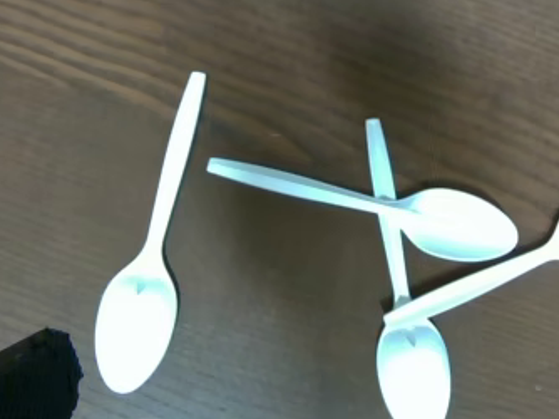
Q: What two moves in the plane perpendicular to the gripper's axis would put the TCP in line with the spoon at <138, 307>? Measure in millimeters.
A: 91 to the left, then 105 down
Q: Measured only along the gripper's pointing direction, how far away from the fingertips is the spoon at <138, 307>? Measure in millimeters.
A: 137
